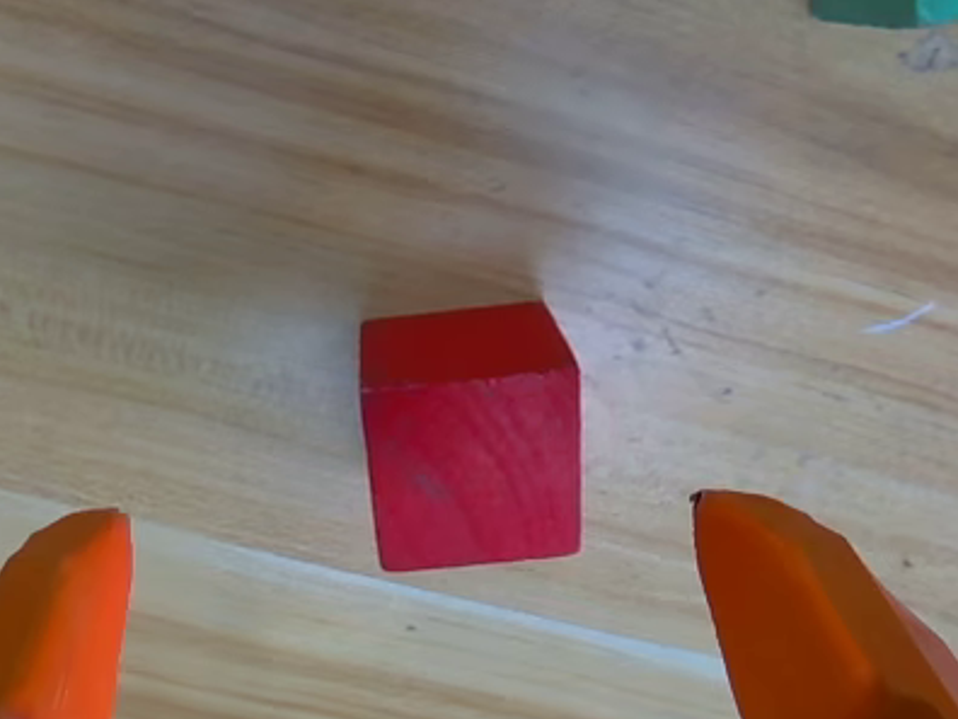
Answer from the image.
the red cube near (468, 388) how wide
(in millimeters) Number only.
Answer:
39
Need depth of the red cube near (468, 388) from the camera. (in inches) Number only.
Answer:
6.7
